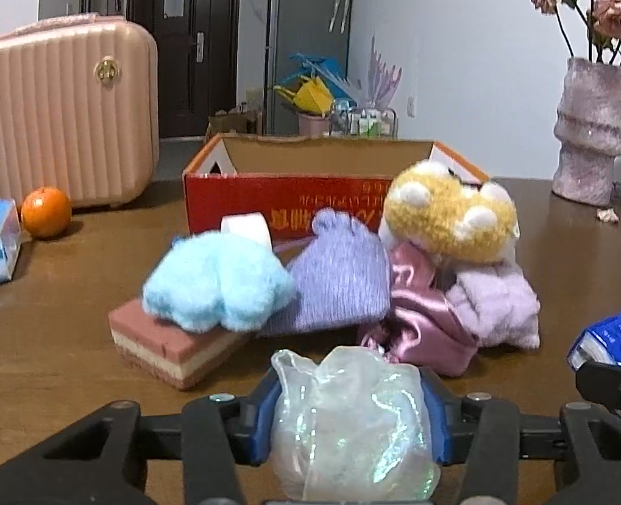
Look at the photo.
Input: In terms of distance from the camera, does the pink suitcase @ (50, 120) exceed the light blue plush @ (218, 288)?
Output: Yes
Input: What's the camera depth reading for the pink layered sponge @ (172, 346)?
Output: Somewhere near 0.253 meters.
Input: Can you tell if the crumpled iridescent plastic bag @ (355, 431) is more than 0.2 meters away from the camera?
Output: No
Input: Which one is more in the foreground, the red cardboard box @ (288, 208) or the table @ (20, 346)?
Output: Going with the table.
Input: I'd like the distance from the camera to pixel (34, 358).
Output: Pixel (34, 358) sits about 0.280 meters away.
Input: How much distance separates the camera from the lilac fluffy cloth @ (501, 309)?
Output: The camera is 0.289 meters from the lilac fluffy cloth @ (501, 309).
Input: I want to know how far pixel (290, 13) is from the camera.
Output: 2.758 meters from the camera.
